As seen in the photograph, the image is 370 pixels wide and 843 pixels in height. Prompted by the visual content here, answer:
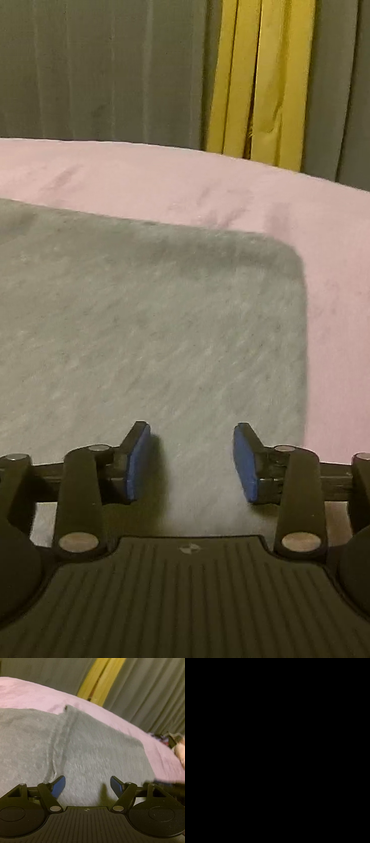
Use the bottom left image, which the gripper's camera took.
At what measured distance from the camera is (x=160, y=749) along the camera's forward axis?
20.51 inches

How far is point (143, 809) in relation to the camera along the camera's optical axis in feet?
0.184

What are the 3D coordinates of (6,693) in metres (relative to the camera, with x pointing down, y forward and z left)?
(-0.233, 0.272, 0.339)

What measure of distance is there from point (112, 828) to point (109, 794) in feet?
0.455

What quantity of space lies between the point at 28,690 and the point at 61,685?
2.857 ft

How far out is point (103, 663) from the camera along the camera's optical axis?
2.854 feet

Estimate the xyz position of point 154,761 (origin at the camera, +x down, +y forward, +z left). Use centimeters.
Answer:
(4.6, 39.2, -26.2)

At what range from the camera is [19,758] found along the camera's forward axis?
15.2 cm

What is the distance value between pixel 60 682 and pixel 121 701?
776 mm

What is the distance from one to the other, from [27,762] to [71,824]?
5.86 inches

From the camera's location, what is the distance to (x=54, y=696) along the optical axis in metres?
0.398

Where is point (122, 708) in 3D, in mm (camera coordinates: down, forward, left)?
(-529, 1217, -384)

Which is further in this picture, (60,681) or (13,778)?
(60,681)

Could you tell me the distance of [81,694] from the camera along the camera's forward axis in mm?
1129

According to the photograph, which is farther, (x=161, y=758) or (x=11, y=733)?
(x=161, y=758)

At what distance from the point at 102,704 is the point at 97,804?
120.3cm

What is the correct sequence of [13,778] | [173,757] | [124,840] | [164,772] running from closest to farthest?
[124,840] → [13,778] → [164,772] → [173,757]

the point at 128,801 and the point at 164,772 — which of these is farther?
the point at 164,772

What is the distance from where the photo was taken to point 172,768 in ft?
1.465

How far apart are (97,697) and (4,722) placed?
1.140m

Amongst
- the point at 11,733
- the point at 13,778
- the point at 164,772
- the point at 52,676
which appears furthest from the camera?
the point at 52,676

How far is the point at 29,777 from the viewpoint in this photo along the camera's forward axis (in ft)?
0.469

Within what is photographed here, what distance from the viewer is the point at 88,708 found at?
44.6cm
